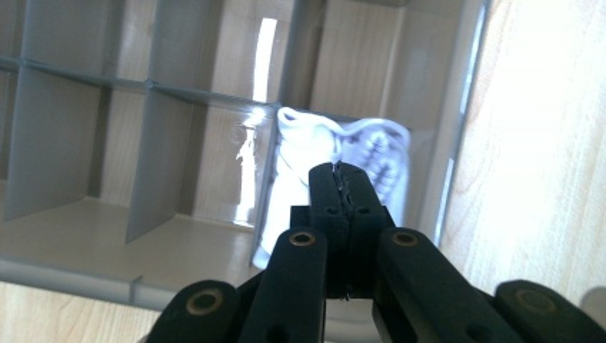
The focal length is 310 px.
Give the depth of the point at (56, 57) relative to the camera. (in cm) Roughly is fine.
Maybe 15 cm.
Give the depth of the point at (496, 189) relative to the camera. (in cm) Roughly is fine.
Maybe 18 cm.
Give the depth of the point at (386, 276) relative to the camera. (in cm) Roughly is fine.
Maybe 7 cm.
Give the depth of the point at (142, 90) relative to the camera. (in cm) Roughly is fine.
Maybe 17 cm.
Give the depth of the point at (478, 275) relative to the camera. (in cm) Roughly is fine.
Maybe 19 cm.
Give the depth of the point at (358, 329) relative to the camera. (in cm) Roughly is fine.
Maybe 9 cm.
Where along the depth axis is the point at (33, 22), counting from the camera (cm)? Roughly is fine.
It's roughly 14 cm from the lens.
